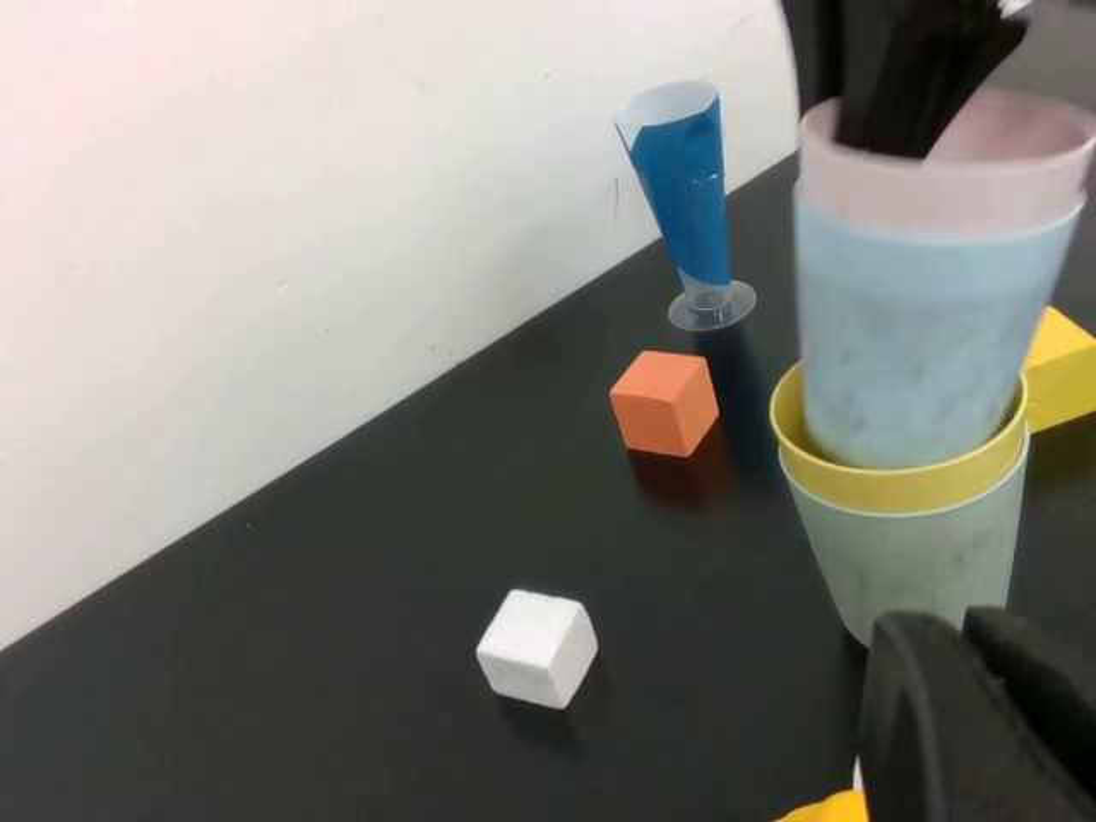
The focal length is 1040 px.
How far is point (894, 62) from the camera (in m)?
0.25
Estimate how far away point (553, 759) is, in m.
0.38
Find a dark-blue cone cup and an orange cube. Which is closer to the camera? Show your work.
Dark-blue cone cup: pixel (687, 178), depth ≈ 53.5 cm
Orange cube: pixel (667, 401), depth ≈ 48.0 cm
Comparison: 48.0 < 53.5
Answer: orange cube
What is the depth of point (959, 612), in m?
0.34
